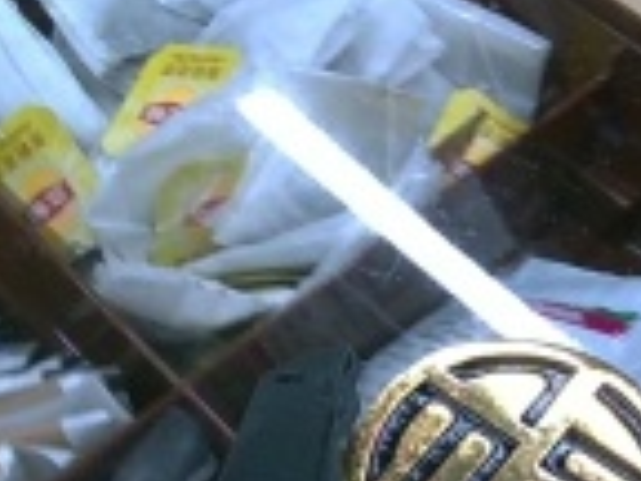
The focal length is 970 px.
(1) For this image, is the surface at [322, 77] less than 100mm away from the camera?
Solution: No.
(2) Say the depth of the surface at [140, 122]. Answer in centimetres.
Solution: 22.6cm.
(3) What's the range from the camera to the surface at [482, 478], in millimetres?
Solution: 87mm.
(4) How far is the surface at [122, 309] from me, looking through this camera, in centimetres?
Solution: 18.6cm.
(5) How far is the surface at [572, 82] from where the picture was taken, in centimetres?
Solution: 23.2cm.
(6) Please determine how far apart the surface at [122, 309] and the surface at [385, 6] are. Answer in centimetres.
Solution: 9.8cm.
